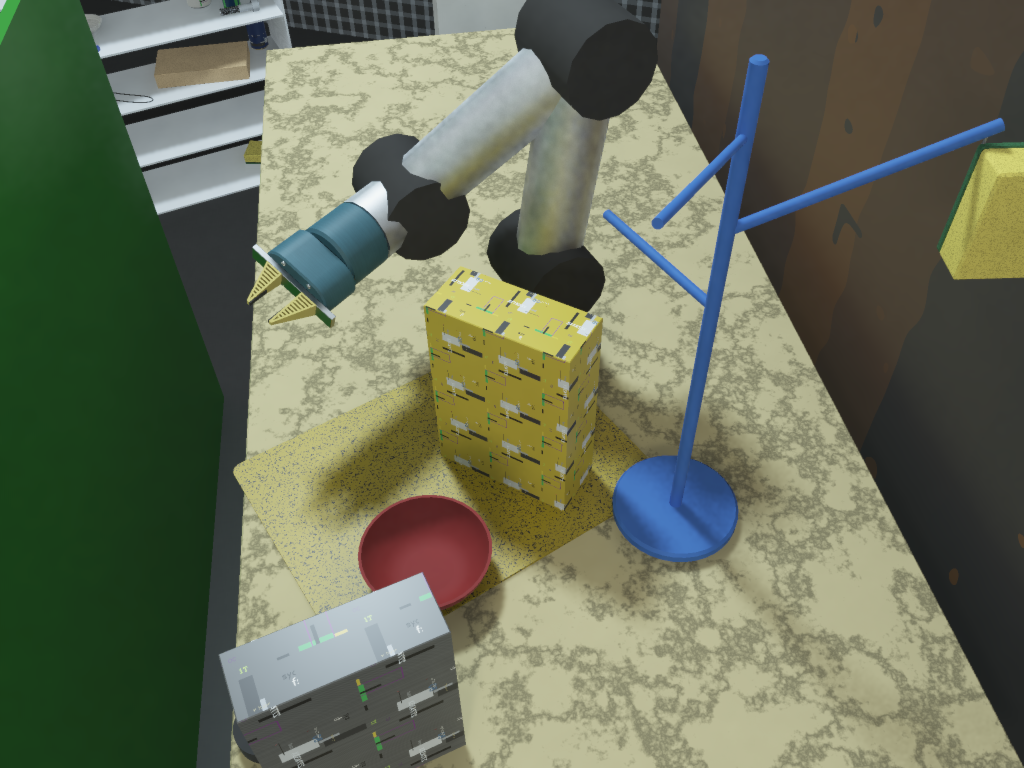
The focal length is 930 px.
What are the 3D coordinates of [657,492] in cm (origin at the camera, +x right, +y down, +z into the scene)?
(15.3, 11.4, 98.0)

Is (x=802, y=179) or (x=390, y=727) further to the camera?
(x=802, y=179)

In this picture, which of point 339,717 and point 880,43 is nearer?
point 339,717

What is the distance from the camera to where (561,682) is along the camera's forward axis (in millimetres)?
857

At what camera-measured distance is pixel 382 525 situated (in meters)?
0.938

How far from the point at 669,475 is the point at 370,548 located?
0.323 metres

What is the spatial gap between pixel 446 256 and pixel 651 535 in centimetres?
52.0

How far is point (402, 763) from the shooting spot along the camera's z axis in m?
0.788

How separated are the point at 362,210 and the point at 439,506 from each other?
1.012ft

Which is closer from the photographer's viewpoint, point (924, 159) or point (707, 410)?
point (924, 159)

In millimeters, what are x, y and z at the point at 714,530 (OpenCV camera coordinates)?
(205, 149, 947)

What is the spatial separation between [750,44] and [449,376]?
754 mm

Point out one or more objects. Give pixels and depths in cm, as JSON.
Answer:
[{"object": "bowl", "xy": [427, 547], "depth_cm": 95.1}]

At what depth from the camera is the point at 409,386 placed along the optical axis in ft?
3.637

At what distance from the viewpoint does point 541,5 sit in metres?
0.847

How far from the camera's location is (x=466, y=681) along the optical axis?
860 mm

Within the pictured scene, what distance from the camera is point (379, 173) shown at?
96.6 centimetres

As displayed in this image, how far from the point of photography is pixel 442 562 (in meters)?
0.938
